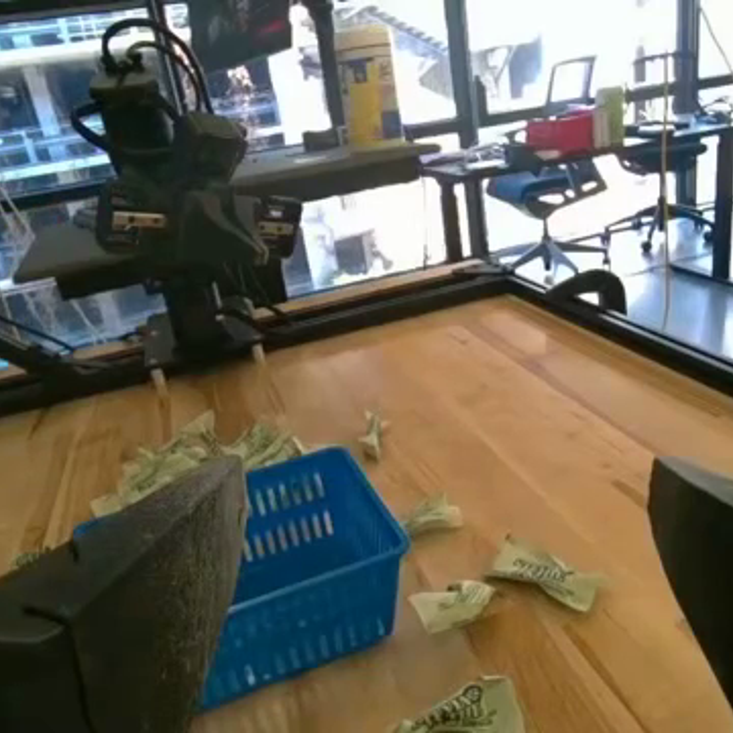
Which of the slotted blue plastic basket at 312,611 or the paper packet at 526,562 is nearest the gripper's fingertips?
Answer:
the slotted blue plastic basket
